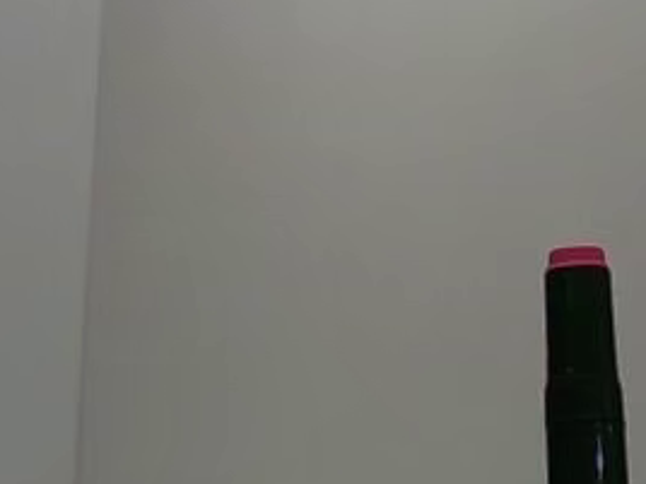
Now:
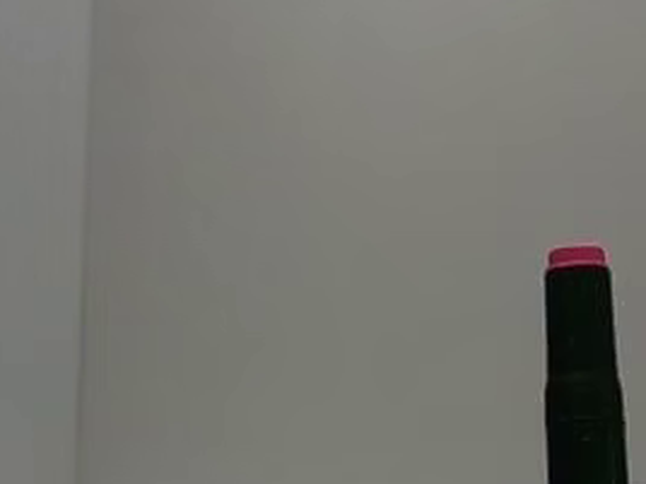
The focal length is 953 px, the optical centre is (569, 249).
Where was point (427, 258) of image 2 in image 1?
[414, 363]
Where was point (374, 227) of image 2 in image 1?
[365, 333]
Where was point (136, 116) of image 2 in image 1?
[139, 226]
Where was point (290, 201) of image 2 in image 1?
[285, 308]
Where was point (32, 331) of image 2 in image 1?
[34, 435]
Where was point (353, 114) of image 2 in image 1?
[344, 226]
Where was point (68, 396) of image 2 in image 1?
out of view
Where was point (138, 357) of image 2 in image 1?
[137, 459]
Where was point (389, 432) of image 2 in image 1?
out of view
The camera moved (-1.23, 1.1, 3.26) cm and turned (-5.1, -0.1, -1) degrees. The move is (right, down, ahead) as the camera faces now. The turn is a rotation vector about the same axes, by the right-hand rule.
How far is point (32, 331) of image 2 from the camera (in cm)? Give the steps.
Same point in image 1: (34, 435)
Lens distortion: small
Corrected for the turn = (34, 435) rotated by (5.1, 0.1, 1) degrees = (41, 339)
Shift in x = 41 - 32 = 9 px, too small to triangulate
Depth by eye ≈ 77.3 cm
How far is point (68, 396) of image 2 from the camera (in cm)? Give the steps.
Same point in image 1: out of view, so can't triangulate
Depth by eye ≈ 79.9 cm
